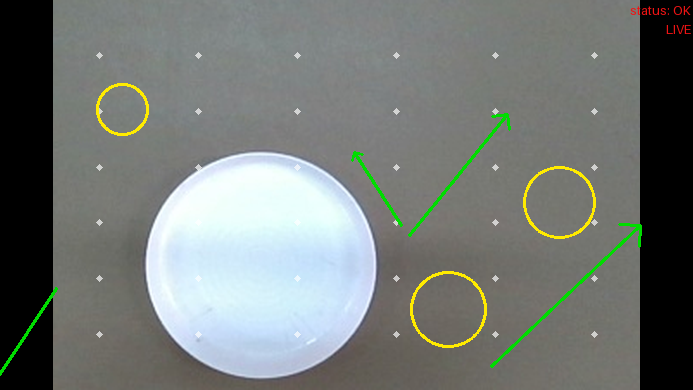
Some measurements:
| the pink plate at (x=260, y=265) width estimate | 7.3 inches |
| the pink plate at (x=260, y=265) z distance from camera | 21.5 inches |
